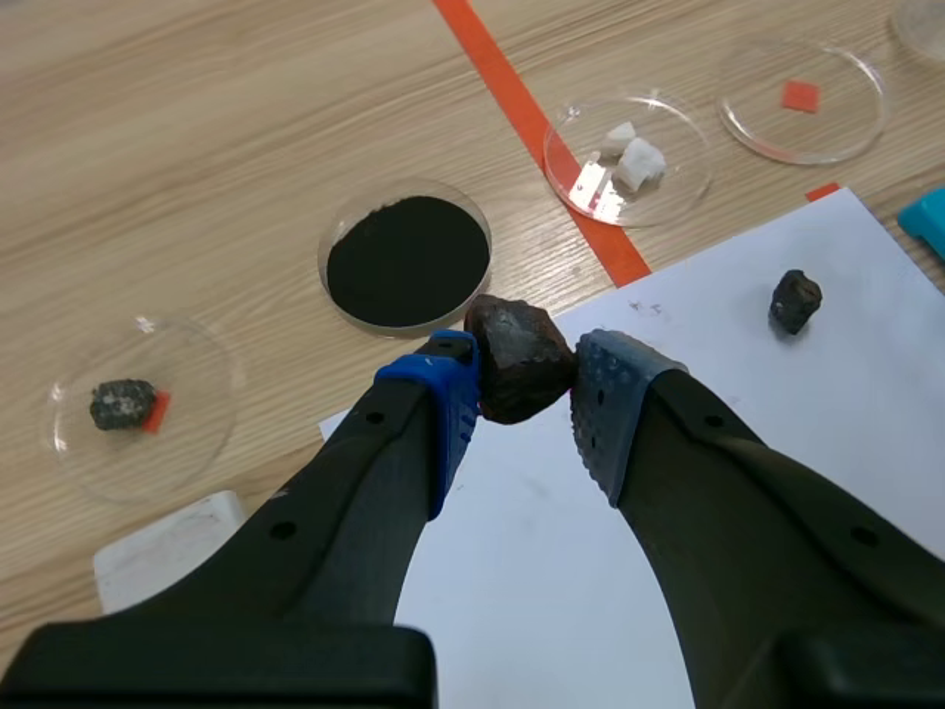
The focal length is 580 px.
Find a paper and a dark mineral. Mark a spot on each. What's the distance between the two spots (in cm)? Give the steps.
Paper: pixel (855, 399), depth ≈ 26.0 cm
Dark mineral: pixel (517, 352), depth ≈ 13.5 cm
Gap across the image ≈ 16.3 cm
Depth gap = 26.0 − 13.5 = 12.5 cm
Distance = √(gap across the image² + depth gap²) = √(16.3² + 12.5²) = 20.5 cm
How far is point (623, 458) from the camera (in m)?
0.119
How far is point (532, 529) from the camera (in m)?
0.247
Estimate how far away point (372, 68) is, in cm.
35.8
